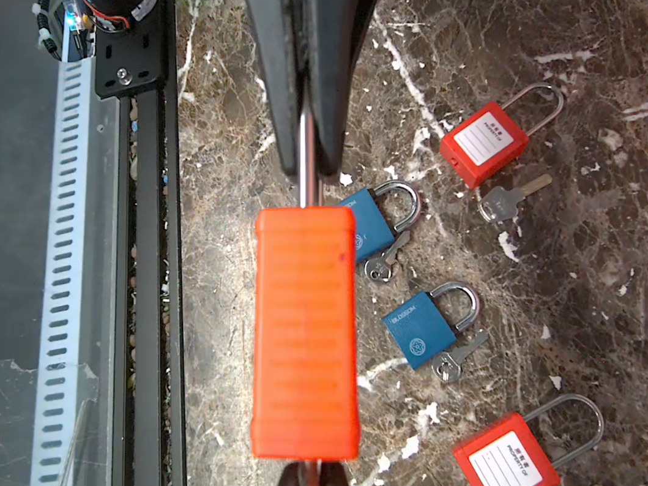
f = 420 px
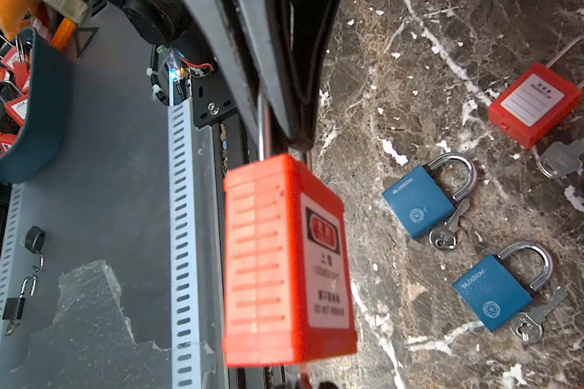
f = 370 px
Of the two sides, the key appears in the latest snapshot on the right.
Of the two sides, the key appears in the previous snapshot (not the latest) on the right.
